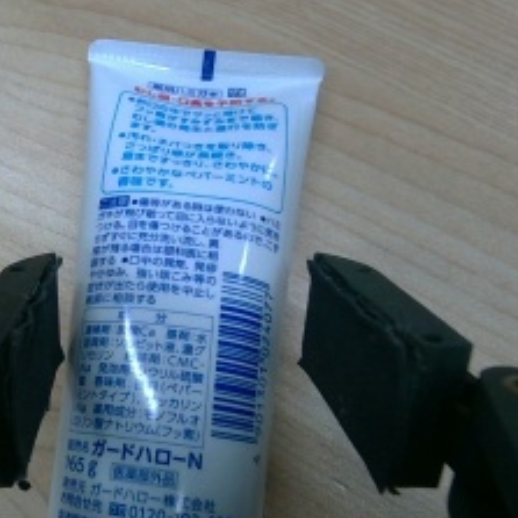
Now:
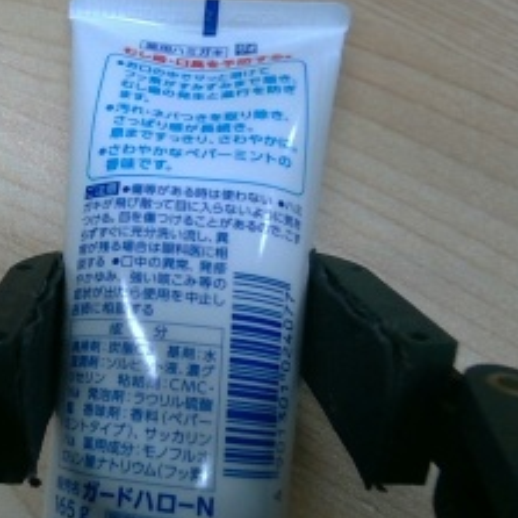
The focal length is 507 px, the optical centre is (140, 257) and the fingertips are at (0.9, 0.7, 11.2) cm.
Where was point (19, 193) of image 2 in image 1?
[35, 210]
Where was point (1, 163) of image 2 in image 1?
[20, 185]
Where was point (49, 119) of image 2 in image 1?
[62, 148]
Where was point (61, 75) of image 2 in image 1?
[74, 111]
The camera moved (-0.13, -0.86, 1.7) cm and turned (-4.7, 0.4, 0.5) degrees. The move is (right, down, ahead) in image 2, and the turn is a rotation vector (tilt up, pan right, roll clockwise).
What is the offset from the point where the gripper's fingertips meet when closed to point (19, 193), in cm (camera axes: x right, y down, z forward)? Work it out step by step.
Same point in image 1: (35, 210)
Lens distortion: small
Corrected for the turn = (35, 210) rotated by (4.7, -0.4, -0.5) degrees = (30, 168)
Shift in y = 168 - 193 = -25 px
Pixels from centre = 168 - 257 = -89 px
Depth = (focal length * move down - pixels from centre * move ahead) / shift = (507 * (-0.86) - (-89) * 1.7) / (-25) = (-436.02 - (-151.3)) / (-25) = -284.72 / (-25) = 11.4 cm
Right of the camera = (x - centre x) * depth / focal length = (19 - 140) * 11.4 / 507 = -2.7 cm
Down from the camera = (y - centre y) * depth / focal length = (193 - 257) * 11.4 / 507 = -1.4 cm
From the fingertips = (right, down, depth) - fingertips = (-2.7, -1.4, 11.4) - (0.9, 0.7, 11.2) = (-3.6, -2.1, 0.2) cm
Between the fingers? no
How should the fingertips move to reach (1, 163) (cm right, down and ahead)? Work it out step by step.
Same point in image 1: (20, 185)
Lens distortion: small
Corrected for the turn = (20, 185) rotated by (4.7, -0.4, -0.5) degrees = (14, 143)
Shift in y = 143 - 163 = -20 px
Pixels from centre = 143 - 257 = -114 px
Depth = (focal length * move down - pixels from centre * move ahead) / shift = (507 * (-0.86) - (-114) * 1.7) / (-20) = (-436.02 - (-193.8)) / (-20) = -242.22 / (-20) = 12.1 cm
Right of the camera = (x - centre x) * depth / focal length = (1 - 140) * 12.1 / 507 = -3.3 cm
Down from the camera = (y - centre y) * depth / focal length = (163 - 257) * 12.1 / 507 = -2.2 cm
From the fingertips = (right, down, depth) - fingertips = (-3.3, -2.2, 12.1) - (0.9, 0.7, 11.2) = (-4.2, -2.9, 0.9) cm
Between the fingers? no
